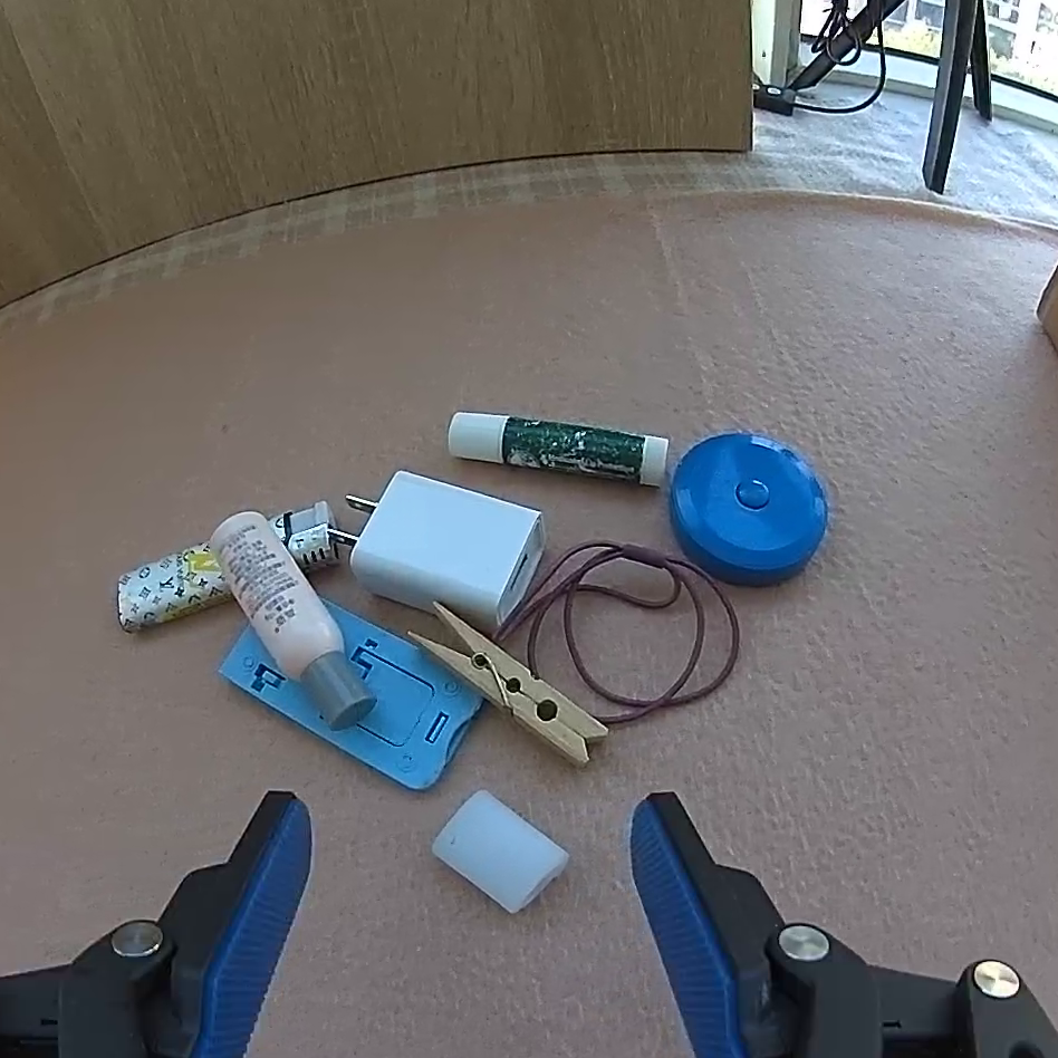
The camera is 7 inches above the work surface.
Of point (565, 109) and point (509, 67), point (509, 67) is higher.
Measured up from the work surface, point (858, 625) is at 0 inches.
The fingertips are 2 inches off the work surface.
